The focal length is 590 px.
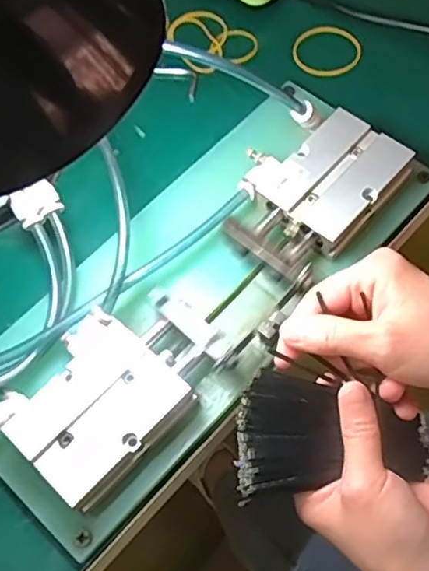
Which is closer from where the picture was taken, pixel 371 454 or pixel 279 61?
pixel 371 454

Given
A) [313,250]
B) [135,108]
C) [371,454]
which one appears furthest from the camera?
[135,108]

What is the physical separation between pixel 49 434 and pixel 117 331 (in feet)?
0.189

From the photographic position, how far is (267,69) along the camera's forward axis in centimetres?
40.7

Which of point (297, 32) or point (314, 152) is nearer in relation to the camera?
point (314, 152)

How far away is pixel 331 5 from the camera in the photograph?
42.2 centimetres

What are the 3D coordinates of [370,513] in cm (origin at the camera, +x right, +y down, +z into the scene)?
(7.1, 10.4, 25.2)

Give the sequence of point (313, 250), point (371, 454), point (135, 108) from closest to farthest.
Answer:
point (371, 454) < point (313, 250) < point (135, 108)

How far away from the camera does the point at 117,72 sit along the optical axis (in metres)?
0.208

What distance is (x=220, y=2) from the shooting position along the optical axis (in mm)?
437

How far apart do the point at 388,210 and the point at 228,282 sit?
0.330ft

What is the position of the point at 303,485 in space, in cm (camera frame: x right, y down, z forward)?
(4.5, 10.1, 28.3)

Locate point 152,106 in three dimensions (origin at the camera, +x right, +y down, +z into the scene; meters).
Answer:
(-0.038, -0.115, 0.403)

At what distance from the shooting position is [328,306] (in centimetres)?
29.0

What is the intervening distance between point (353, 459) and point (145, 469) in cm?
10.2

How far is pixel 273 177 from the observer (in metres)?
0.330

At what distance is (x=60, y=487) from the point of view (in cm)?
26.8

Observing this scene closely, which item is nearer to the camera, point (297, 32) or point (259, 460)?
point (259, 460)

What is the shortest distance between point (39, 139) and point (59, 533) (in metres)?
0.182

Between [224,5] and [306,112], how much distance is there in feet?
0.484

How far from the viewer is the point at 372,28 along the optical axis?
1.337ft

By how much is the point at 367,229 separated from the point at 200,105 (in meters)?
0.145

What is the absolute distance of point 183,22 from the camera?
0.431 m
